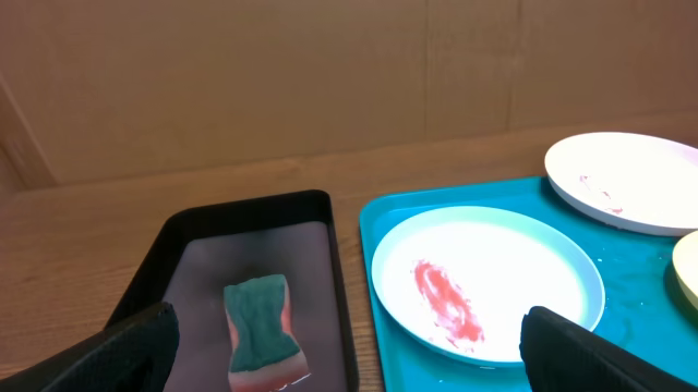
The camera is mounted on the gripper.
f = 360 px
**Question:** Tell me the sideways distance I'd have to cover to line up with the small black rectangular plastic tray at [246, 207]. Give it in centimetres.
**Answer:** Left 12.1 cm

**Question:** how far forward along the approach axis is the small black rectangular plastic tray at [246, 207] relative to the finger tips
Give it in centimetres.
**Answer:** 29.2 cm

